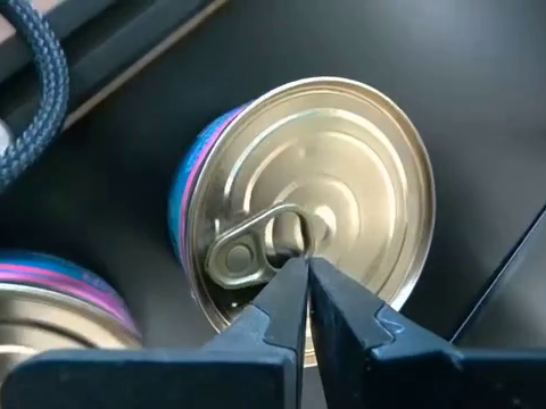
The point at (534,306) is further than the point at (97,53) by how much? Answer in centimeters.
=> 14.5 cm
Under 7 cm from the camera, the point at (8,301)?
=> no
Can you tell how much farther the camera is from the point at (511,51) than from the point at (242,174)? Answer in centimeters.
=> 9.3 cm
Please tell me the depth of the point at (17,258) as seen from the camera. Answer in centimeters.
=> 11.0 cm
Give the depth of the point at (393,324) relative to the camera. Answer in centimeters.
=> 6.5 cm
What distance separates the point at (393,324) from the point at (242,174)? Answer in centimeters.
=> 6.7 cm
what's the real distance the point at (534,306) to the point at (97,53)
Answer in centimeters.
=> 31.3 cm
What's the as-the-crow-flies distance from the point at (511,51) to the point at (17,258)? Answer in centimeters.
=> 25.7 cm
